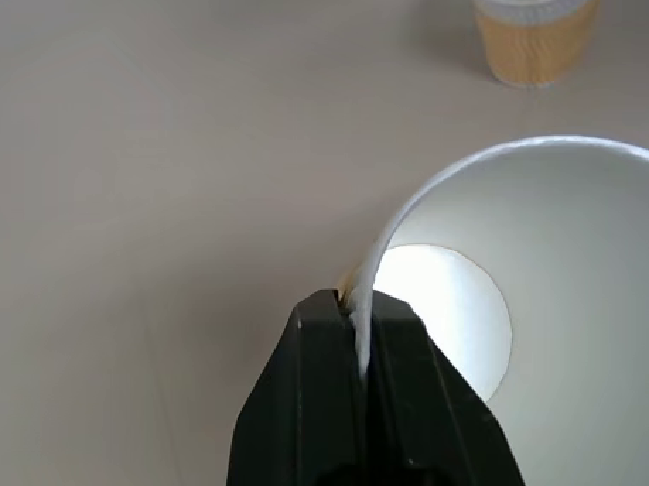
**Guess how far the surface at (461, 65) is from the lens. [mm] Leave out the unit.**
355

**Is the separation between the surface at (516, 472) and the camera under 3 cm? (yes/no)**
no

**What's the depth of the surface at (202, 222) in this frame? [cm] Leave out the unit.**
38

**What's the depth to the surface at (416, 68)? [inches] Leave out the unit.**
14

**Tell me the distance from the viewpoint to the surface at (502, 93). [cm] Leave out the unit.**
34

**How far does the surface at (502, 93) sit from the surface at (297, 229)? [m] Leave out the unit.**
0.15

